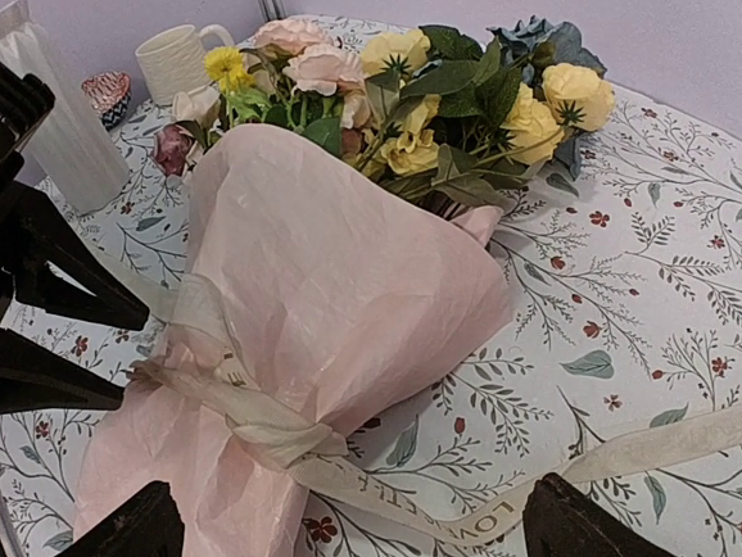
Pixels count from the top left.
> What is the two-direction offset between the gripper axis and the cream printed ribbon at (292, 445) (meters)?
Move 0.022m to the left and 0.036m down.
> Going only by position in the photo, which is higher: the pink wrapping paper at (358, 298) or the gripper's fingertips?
In the photo, the pink wrapping paper at (358, 298) appears higher than the gripper's fingertips.
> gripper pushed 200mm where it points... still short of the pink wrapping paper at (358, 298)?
no
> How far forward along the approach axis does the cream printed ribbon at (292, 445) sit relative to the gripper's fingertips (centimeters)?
5.4cm in the pointing direction.
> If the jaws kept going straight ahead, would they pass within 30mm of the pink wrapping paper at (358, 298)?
yes
